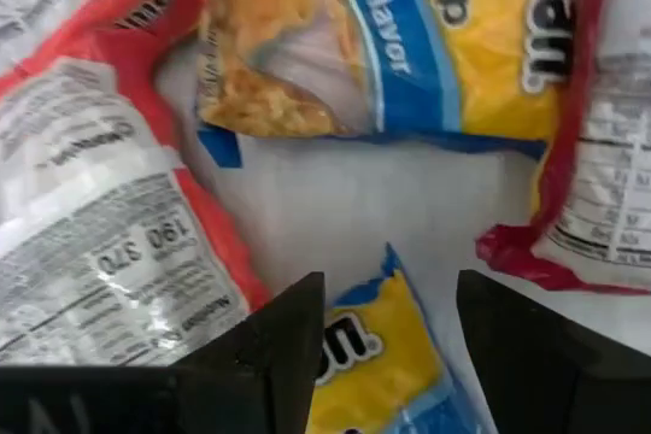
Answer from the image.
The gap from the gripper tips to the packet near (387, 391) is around 1.1 in.
